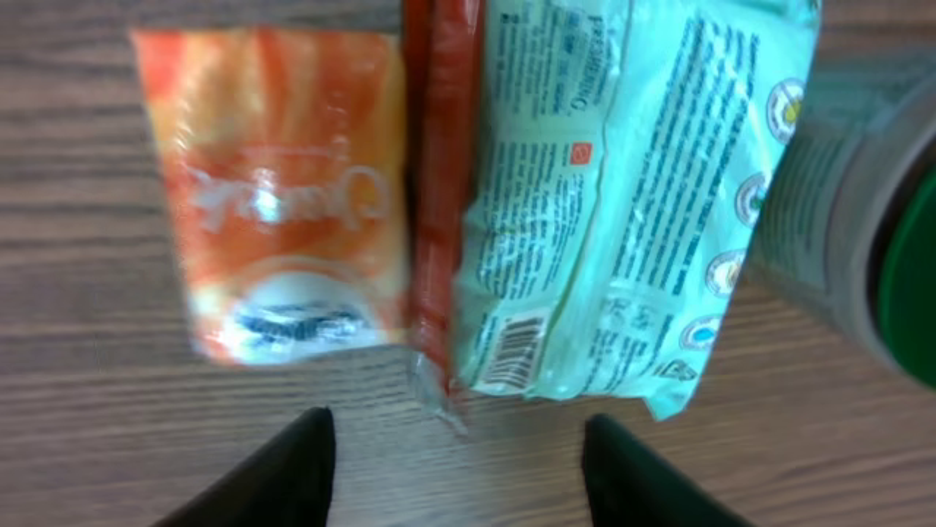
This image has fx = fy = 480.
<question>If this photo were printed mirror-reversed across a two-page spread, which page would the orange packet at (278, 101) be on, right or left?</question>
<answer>right</answer>
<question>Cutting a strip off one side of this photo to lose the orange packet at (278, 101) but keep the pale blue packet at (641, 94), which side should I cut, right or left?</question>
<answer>left</answer>
